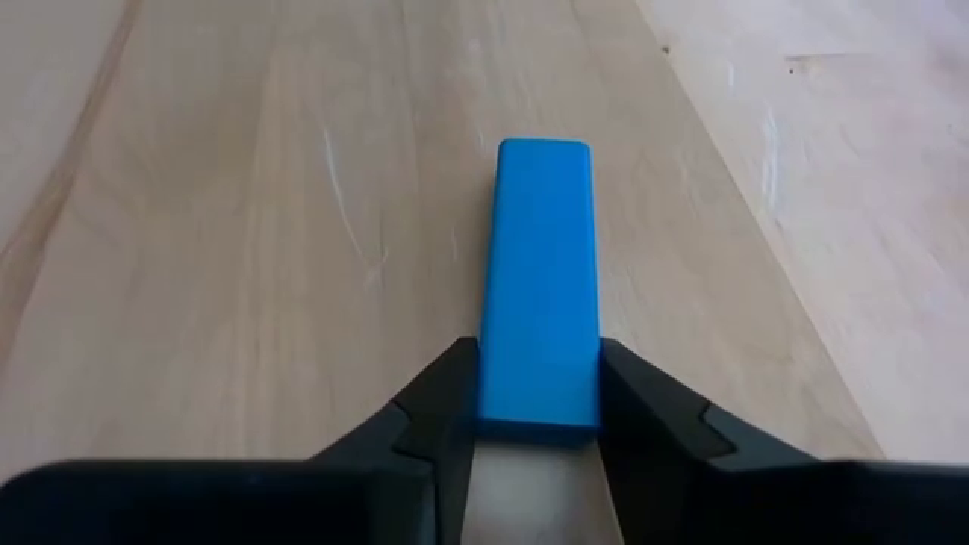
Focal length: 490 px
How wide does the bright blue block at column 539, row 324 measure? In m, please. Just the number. 0.022
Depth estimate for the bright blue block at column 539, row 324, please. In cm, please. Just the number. 9.9
